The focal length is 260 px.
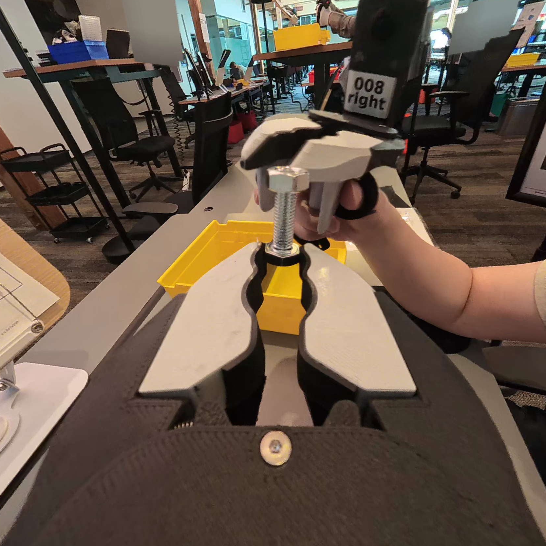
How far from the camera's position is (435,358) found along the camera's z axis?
70 millimetres

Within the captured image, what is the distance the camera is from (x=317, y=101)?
1.652 meters

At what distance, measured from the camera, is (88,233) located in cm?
223.9

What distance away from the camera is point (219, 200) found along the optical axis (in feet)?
3.330

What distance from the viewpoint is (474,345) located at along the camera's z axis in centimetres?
39.6

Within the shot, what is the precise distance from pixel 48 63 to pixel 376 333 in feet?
9.046

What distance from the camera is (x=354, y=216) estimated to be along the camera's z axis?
18.2 centimetres

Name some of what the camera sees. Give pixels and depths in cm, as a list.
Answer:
- yellow bin (208,256): 57.2 cm
- worktop (106,341): 49.4 cm
- nut (281,250): 12.3 cm
- bolt (284,212): 11.3 cm

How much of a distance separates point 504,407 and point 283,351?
29.6 cm

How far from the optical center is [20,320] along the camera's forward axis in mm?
334

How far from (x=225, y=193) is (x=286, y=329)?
0.784m

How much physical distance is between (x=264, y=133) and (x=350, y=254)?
1.656ft

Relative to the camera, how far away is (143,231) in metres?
1.334

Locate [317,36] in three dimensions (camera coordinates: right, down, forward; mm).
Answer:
(269, -1414, 1514)

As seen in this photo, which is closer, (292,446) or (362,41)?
(292,446)

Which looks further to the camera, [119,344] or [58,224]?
[58,224]

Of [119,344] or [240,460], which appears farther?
[119,344]

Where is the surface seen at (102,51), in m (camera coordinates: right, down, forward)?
(-1.183, -1.549, 1.844)
